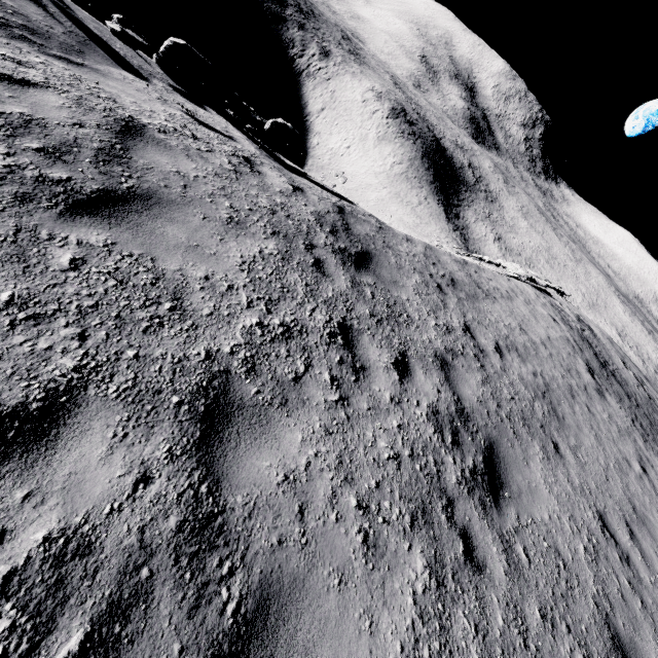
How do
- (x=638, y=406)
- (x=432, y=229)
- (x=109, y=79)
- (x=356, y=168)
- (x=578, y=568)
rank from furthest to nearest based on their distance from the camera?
(x=356, y=168) > (x=432, y=229) > (x=638, y=406) > (x=109, y=79) > (x=578, y=568)

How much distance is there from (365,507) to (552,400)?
277 inches

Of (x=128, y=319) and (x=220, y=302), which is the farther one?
(x=220, y=302)

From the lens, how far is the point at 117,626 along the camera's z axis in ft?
5.75

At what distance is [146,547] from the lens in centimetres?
201

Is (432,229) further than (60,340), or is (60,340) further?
(432,229)

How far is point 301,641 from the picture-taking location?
7.20 ft

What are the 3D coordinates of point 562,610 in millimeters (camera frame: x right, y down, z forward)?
(2748, 3304, 3865)

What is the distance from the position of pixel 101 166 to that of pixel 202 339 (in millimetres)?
2405

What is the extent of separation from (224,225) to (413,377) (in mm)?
3418

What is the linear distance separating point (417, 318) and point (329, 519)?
13.9 ft

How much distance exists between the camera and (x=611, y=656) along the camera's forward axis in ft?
12.8

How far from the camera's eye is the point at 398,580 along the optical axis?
9.37ft

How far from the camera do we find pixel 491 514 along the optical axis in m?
4.12

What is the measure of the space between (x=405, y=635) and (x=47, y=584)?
2.52 metres

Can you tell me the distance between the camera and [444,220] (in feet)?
219

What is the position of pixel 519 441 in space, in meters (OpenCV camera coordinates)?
(3.30, 1.95, 5.70)

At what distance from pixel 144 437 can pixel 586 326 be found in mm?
23619

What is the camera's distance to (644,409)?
1423cm

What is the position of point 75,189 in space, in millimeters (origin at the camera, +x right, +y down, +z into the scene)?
(-2520, -1385, 3271)

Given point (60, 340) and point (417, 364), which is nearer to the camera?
point (60, 340)

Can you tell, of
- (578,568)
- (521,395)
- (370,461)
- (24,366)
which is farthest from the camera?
(521,395)

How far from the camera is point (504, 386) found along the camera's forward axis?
6.71 m
